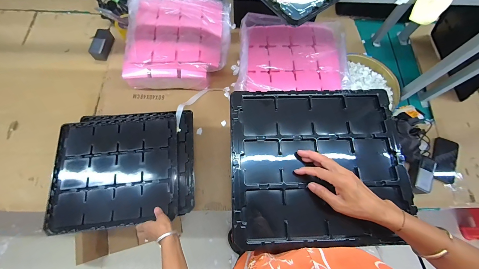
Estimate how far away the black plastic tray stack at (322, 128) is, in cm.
45.2
